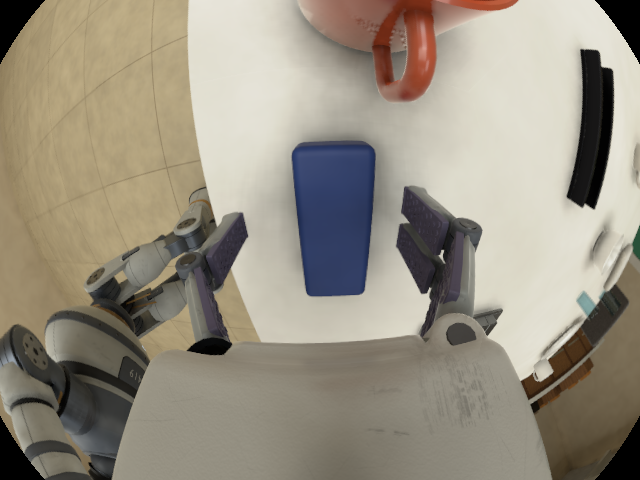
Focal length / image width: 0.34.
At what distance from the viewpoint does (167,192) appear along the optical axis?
909mm

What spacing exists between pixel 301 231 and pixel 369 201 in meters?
0.048

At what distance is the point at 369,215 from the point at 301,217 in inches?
1.70

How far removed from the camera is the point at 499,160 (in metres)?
0.138

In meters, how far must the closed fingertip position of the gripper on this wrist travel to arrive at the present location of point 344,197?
0.022

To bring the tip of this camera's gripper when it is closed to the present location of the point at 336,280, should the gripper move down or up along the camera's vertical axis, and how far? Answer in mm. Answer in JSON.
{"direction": "down", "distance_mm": 39}

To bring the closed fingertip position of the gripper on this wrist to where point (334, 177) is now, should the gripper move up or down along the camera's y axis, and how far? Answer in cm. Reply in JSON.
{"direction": "up", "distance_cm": 2.8}

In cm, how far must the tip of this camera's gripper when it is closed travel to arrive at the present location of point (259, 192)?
6.2

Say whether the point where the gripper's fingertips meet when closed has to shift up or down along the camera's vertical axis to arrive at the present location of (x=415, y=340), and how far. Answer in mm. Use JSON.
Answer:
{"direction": "down", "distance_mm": 30}

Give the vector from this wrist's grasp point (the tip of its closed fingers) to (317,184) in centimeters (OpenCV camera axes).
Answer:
(-0.3, -2.4, -0.4)

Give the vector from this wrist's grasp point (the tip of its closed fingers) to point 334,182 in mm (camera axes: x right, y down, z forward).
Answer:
(7, -26, -5)

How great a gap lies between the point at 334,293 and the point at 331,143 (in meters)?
0.113

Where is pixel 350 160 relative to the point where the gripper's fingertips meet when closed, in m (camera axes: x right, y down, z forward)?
(0.015, -0.037, -0.012)

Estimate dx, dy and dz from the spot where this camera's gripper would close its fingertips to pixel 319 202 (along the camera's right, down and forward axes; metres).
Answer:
(-0.002, -0.015, 0.002)

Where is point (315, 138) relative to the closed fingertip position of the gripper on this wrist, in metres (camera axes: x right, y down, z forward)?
(-0.005, -0.061, 0.008)

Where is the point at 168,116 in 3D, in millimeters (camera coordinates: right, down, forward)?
(-676, -551, 710)

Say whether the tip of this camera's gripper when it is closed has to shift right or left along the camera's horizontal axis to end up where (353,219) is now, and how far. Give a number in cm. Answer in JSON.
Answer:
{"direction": "right", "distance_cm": 1.9}

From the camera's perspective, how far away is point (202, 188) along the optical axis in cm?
82.1

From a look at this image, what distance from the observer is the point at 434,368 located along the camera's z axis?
3.1 cm

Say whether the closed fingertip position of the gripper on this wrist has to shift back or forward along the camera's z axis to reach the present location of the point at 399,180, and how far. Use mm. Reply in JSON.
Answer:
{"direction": "forward", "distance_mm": 23}
